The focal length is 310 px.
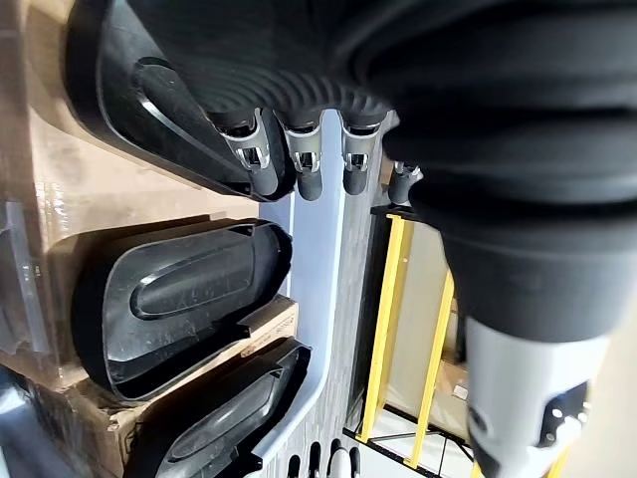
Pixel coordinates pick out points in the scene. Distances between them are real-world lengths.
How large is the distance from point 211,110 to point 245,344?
1.043ft

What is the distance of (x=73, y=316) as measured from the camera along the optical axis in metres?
0.243

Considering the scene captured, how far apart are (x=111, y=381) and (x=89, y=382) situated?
3.9cm

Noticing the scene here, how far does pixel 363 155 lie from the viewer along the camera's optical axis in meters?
0.156

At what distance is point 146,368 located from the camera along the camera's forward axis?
29.1cm

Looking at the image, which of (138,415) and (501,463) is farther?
(138,415)

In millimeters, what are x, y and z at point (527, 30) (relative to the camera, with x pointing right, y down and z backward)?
(25, -29, -39)

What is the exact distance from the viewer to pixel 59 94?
21.0 cm

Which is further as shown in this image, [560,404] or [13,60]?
[13,60]

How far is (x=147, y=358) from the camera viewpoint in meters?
0.289

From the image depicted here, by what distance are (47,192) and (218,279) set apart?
16.2 cm

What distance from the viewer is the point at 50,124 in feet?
0.689

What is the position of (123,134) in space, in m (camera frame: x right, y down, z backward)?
(-0.140, -0.085, -0.219)

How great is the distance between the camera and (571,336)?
5.4 centimetres

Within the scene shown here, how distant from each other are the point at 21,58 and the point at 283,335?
0.360m

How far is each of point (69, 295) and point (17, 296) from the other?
40 millimetres

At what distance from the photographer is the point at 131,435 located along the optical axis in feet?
0.910

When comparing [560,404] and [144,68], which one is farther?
[144,68]

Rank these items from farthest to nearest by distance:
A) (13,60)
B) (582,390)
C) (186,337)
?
(186,337)
(13,60)
(582,390)

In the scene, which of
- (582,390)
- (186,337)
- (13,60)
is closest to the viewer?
(582,390)

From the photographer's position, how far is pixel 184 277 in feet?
0.992

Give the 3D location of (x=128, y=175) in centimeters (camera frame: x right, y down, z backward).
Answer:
(-16.2, -6.7, -25.9)

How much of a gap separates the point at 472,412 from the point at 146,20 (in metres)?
0.115
